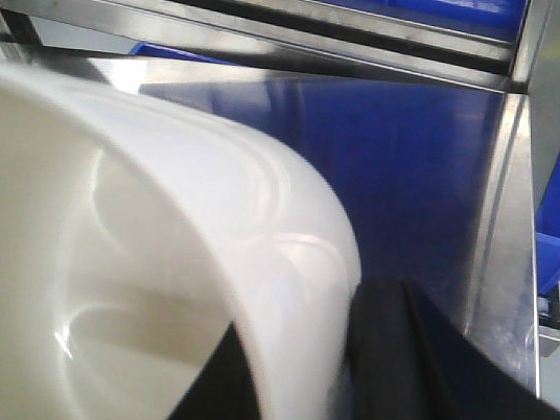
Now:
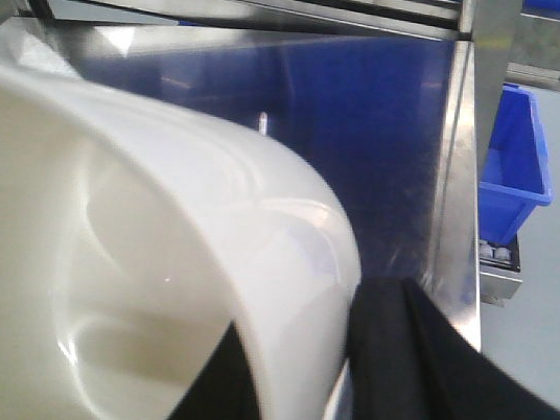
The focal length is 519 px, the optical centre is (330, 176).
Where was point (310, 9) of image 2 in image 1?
[330, 46]
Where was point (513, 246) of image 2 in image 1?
[552, 296]
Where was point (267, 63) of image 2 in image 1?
[275, 113]
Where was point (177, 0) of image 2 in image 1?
[173, 30]
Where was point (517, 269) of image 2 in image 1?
[557, 324]
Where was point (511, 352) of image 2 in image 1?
hidden
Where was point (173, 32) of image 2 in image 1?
[168, 68]
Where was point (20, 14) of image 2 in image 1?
out of view
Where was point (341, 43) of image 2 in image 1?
[365, 89]
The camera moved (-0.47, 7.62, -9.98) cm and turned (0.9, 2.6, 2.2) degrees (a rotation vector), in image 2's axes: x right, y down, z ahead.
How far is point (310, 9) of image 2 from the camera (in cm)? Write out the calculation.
Match in image 1: (330, 46)
Lens distortion: small
Corrected for the turn = (330, 46) rotated by (-0.9, -2.6, -2.2) degrees = (302, 55)
Shift in y = 55 − 9 = 46 px
Pixels from centre = 55 − 176 = -121 px
Depth = (focal length × move down − pixels from centre × move ahead) ÷ shift = (519 × 7.62 − (-121) × (-9.98)) ÷ 46 = (3954.78 − 1207.58) ÷ 46 = 2747.2 ÷ 46 = 59.7 cm
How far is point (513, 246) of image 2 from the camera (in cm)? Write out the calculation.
Match in image 1: (552, 296)
Lens distortion: small
Corrected for the turn = (552, 296) rotated by (-0.9, -2.6, -2.2) degrees = (530, 294)
Shift in y = 294 − 246 = 48 px
Pixels from centre = 294 − 176 = 118 px
Depth = (focal length × move down − pixels from centre × move ahead) ÷ shift = (519 × 7.62 − 118 × (-9.98)) ÷ 48 = (3954.78 − (-1177.64)) ÷ 48 = 5132.42 ÷ 48 = 106.9 cm
